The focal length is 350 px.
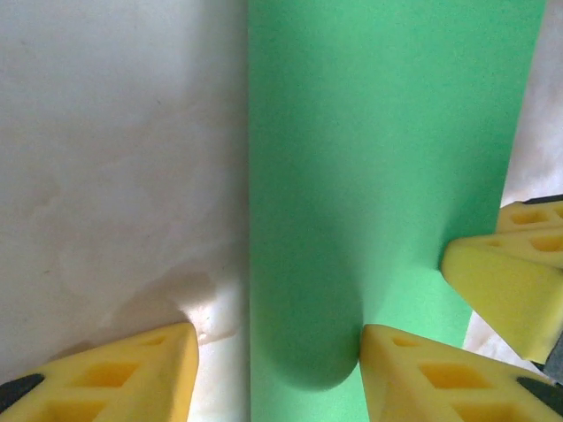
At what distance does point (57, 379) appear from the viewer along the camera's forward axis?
6.2 centimetres

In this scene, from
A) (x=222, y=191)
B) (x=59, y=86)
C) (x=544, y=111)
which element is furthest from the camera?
(x=544, y=111)

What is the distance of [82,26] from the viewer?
6.1 cm

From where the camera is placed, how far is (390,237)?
0.327 ft

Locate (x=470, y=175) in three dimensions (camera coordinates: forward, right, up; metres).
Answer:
(0.108, 0.059, 0.011)

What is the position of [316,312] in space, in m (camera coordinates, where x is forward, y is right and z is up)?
(0.094, 0.009, -0.028)

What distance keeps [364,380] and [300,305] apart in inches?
1.03

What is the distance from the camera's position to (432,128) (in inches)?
3.73

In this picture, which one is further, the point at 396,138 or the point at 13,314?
the point at 396,138

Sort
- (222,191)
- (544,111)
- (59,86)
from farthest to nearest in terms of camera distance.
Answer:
1. (544,111)
2. (222,191)
3. (59,86)

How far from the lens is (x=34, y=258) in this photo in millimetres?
66

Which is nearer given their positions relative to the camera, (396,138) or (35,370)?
(35,370)

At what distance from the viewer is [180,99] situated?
74 mm

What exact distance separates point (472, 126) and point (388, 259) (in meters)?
0.05

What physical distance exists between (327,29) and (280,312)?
2.66 inches

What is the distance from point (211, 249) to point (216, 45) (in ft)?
0.16

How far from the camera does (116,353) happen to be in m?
0.07

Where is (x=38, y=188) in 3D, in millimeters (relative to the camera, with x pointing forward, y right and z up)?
(64, -45, 4)

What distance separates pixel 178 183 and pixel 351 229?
45 mm

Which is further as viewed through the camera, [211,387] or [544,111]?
[544,111]

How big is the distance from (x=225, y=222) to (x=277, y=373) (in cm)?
4.7

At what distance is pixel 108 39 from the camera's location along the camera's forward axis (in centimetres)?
6.4

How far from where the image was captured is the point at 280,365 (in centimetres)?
9.8
